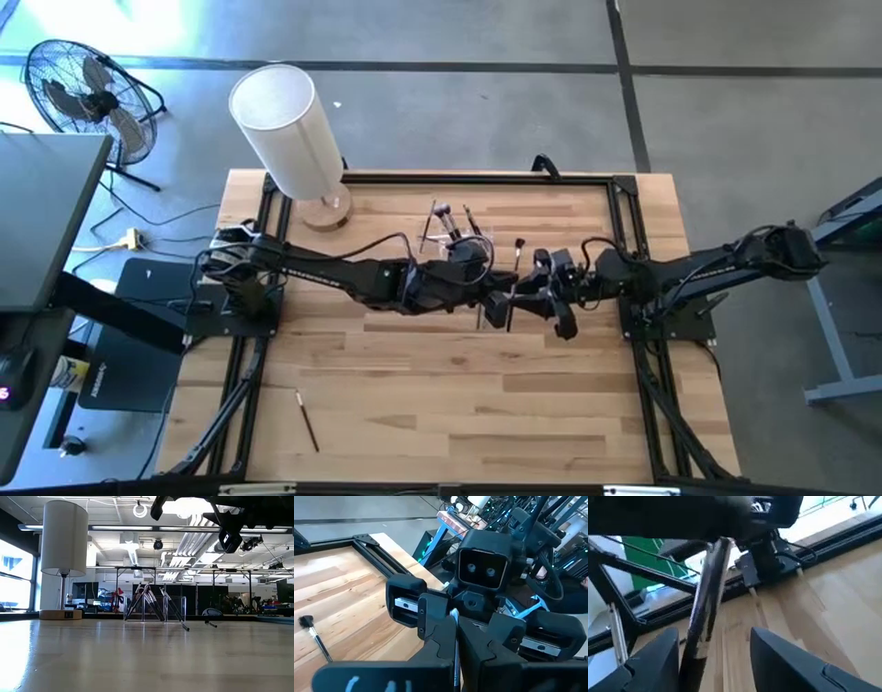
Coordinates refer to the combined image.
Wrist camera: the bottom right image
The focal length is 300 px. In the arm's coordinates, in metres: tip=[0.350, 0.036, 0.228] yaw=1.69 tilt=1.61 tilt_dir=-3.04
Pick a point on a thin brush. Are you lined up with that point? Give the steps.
Thin brush: at (708, 595)
Spot straight below the gripper: (719, 638)
Error right in the picture ≈ 0.004 m
Error up in the picture ≈ -0.010 m (measured parallel to the ground, though from here the point appears above the landing spot)
Picture right, in the arm's axes = (cos(yaw), sin(yaw)) = (cos(1.69), sin(1.69)) = (-0.119, 0.993)
Picture up, in the arm's axes = (-sin(yaw), cos(yaw)) = (-0.993, -0.119)
Move = error right × picture right + error up × picture up = 0.004 × (-0.119, 0.993) + (-0.010) × (-0.993, -0.119) = (0.009, 0.005) m
Goal = tip + move = (0.350, 0.036) + (0.009, 0.005) = (0.359, 0.041) m
Distance to move = √(0.009² + 0.005²) = 0.010 m
Lined up (within 0.02 m)? 0.010 < 0.02, so yes
